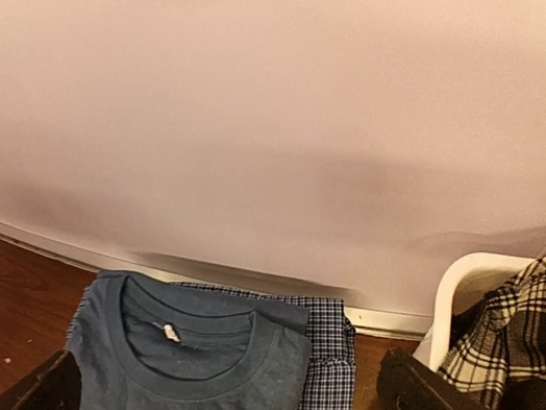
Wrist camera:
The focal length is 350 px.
the white tag at (170, 332) lateral side:
Left
lateral correction for the plaid cloth at (327, 400):
Right
EE vertical move in image to aim at the plaid cloth at (327, 400):
Down
